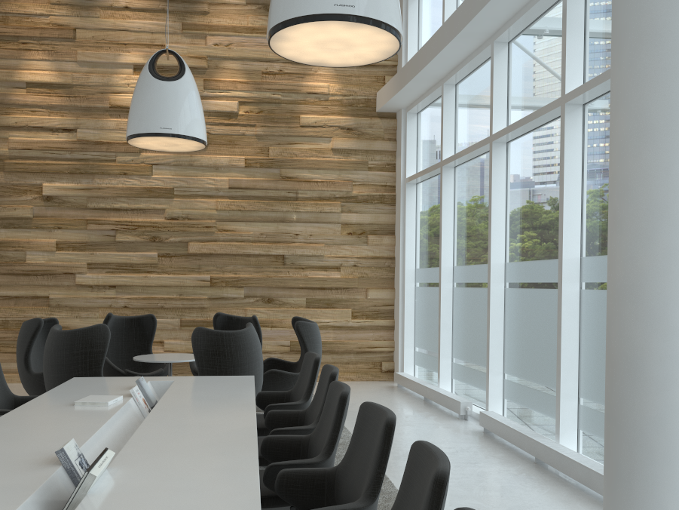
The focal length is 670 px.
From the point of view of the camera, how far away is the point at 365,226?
421 inches

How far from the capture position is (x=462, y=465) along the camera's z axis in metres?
5.63

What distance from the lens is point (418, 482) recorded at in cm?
227

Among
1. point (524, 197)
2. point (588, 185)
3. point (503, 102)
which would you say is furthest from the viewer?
point (503, 102)

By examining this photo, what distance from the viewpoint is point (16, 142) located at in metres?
10.2

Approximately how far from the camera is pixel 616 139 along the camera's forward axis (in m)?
3.64

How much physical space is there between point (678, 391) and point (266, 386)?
476cm

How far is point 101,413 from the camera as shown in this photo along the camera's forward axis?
4061 mm

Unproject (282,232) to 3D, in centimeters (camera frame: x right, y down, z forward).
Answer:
(-90, -35, 1057)

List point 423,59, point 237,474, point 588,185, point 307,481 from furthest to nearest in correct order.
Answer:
point 423,59 → point 588,185 → point 307,481 → point 237,474

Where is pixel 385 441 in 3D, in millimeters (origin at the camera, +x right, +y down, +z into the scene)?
(197, 799, 2818)

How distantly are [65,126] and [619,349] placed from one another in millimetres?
9129

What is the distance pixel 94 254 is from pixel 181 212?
1464 millimetres

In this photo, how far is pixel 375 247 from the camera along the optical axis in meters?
10.7

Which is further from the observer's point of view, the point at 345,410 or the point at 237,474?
the point at 345,410

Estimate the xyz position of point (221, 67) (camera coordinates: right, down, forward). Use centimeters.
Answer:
(-182, -289, 1059)

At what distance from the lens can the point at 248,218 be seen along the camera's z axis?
34.5ft

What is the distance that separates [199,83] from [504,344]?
6.27 meters

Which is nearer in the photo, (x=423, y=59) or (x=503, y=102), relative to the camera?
(x=503, y=102)

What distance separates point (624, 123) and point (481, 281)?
4541mm

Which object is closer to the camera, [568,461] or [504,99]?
[568,461]

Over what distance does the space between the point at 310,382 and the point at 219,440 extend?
187 cm

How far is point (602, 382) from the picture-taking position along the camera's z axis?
5.37 metres
